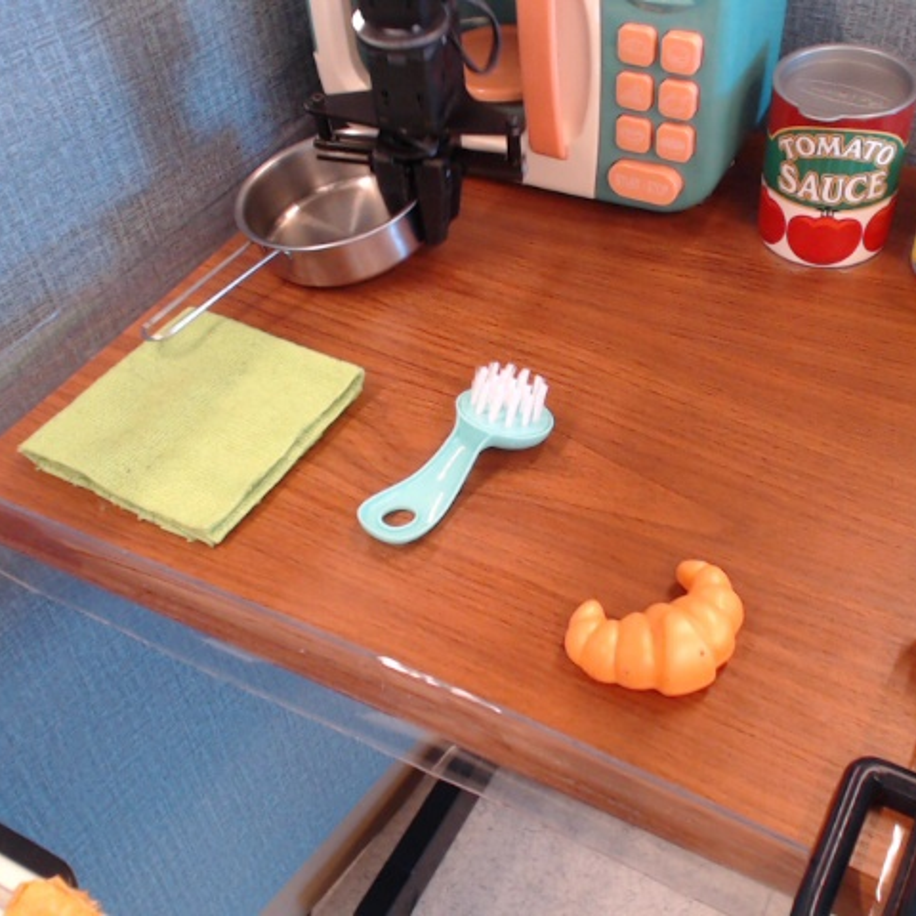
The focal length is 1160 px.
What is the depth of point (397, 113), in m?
0.510
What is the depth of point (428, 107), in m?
0.504
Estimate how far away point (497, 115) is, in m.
0.518
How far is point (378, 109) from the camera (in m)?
0.511
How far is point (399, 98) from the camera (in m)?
0.504
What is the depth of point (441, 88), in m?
0.511
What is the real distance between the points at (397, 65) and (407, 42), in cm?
1.9
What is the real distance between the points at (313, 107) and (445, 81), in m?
0.062
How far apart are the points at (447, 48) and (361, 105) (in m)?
0.048
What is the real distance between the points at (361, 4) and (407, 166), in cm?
8.3
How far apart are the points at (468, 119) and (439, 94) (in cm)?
1.6
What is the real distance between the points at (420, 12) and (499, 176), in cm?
8.4
